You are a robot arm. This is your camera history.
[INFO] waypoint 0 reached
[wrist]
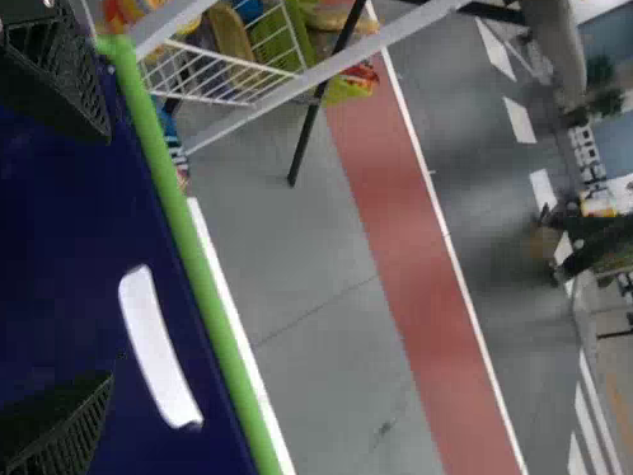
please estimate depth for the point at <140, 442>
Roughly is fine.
329 mm from the camera.

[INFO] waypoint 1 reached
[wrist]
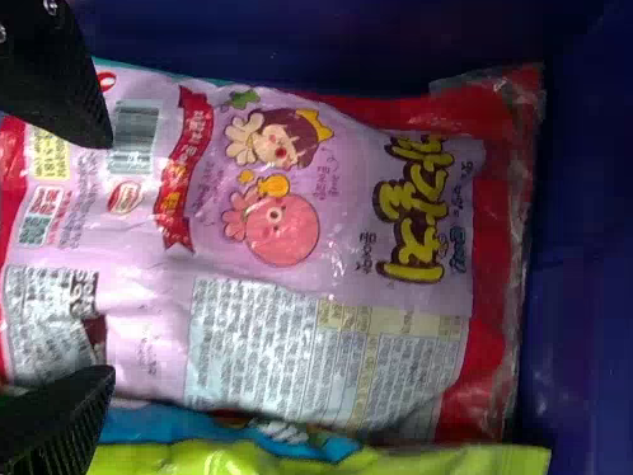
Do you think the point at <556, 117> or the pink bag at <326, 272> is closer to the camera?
The pink bag at <326, 272> is in front.

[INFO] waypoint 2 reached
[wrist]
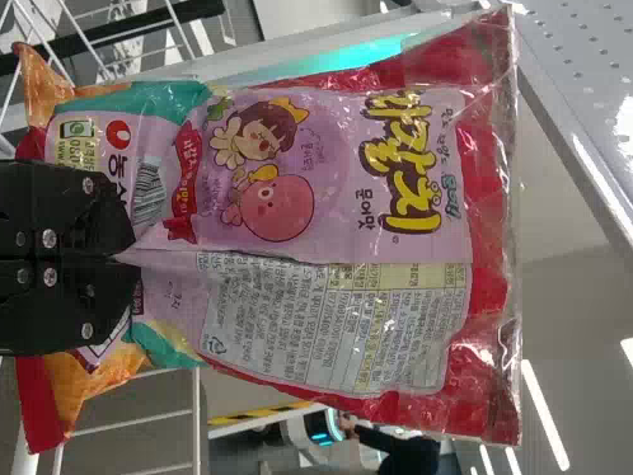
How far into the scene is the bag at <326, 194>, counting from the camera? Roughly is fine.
Depth: 174 mm.

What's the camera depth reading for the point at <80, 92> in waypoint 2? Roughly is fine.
About 210 mm from the camera.

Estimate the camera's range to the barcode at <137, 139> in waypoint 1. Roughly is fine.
It's 186 mm away.

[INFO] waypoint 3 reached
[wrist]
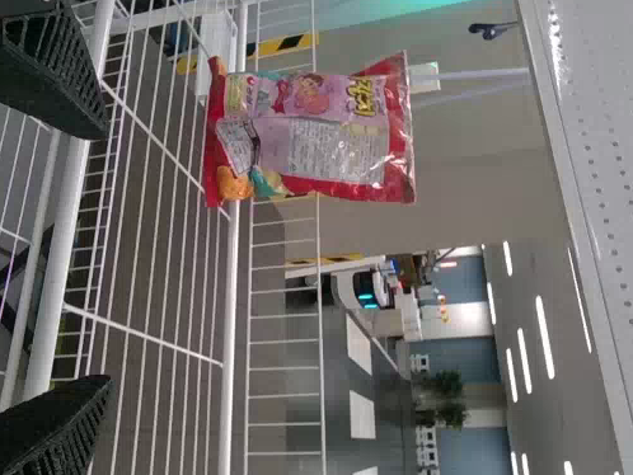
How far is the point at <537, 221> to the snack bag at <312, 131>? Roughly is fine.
Best guess: 1823 mm.

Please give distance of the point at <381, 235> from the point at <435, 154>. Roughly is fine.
approx 596 mm

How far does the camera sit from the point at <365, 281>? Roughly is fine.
Close to 4179 mm.

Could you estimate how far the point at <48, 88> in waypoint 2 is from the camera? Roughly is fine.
It's roughly 200 mm from the lens.

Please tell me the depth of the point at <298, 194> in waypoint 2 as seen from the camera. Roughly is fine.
It's about 175 mm away.

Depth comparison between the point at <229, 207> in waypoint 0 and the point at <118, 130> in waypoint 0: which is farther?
The point at <229, 207> in waypoint 0 is the more distant one.

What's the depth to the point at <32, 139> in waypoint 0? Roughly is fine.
328 mm.

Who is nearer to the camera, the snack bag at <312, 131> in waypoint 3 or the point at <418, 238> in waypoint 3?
That's the snack bag at <312, 131> in waypoint 3.

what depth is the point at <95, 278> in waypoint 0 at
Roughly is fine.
That's 324 mm.

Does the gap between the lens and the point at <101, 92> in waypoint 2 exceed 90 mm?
yes

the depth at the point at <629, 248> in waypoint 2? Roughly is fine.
Approximately 271 mm.

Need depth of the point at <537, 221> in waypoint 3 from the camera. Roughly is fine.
The point at <537, 221> in waypoint 3 sits about 2071 mm away.

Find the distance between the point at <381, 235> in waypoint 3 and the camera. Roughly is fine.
Close to 2193 mm.

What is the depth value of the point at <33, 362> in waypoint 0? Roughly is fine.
It's about 365 mm away.

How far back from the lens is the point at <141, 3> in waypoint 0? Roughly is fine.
That's 462 mm.

